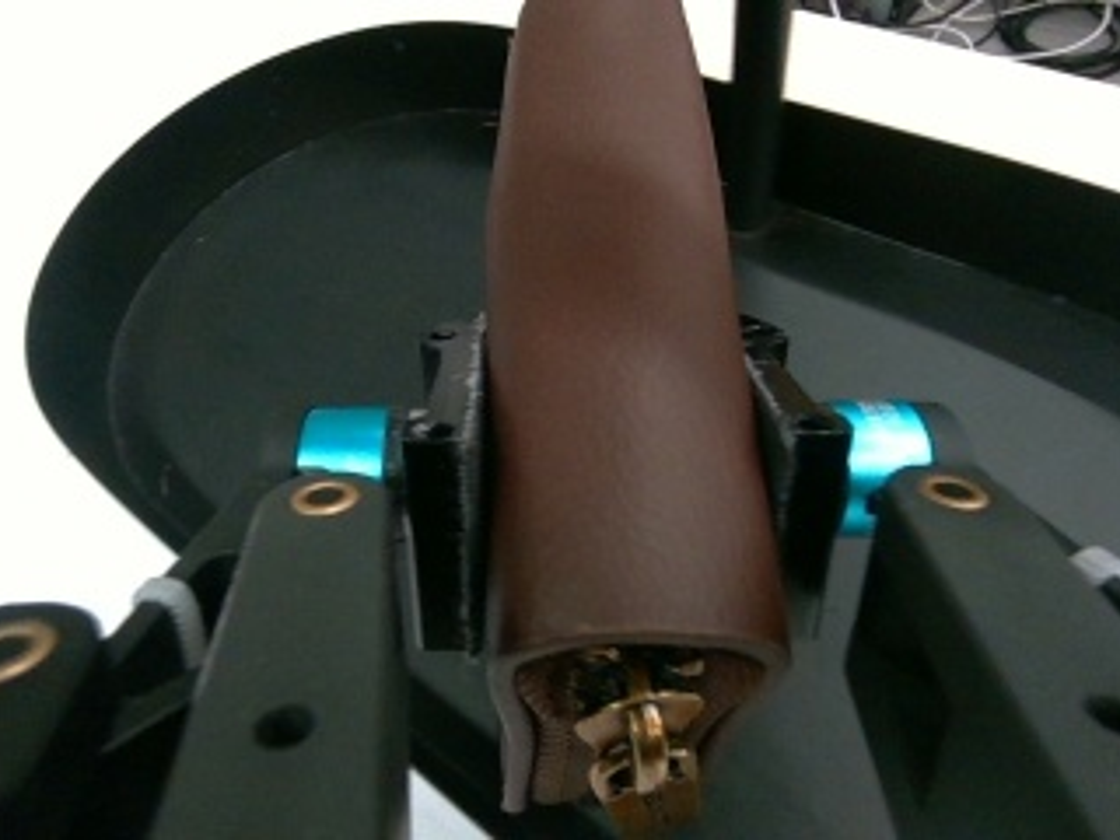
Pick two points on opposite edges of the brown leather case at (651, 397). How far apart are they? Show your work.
Physical size ≈ 3.1 cm
Edge pixels: (490, 406), (745, 392)
Size in the image = √((745 - 490)² + (406 - 392)²) = 255 px
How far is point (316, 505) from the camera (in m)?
0.075
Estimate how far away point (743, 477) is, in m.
0.085
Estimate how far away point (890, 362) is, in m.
0.162
